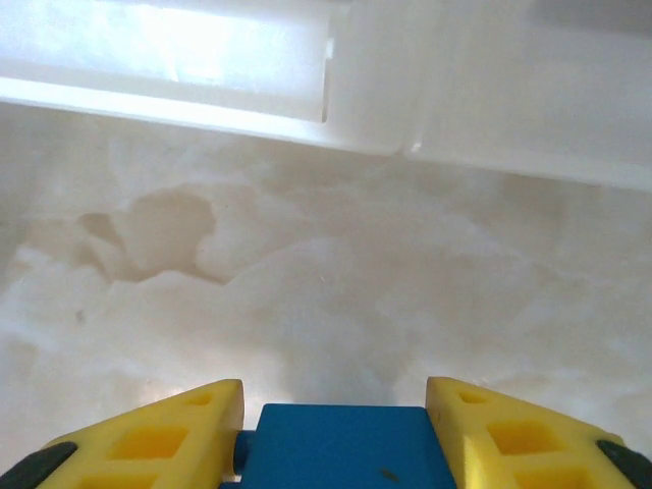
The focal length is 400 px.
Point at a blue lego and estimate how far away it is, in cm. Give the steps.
Position in the image: (302, 447)
Edges: (235, 446), (439, 446)
Apparent span = 439 - 235 = 204 px
Real span: about 4.1 cm
Distance from the camera = focal length * real span / apparent span = 400 * 4.1 / 204 = 8.0 cm
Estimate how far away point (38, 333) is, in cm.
12.2
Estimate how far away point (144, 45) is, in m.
0.068
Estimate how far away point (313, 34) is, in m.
0.063
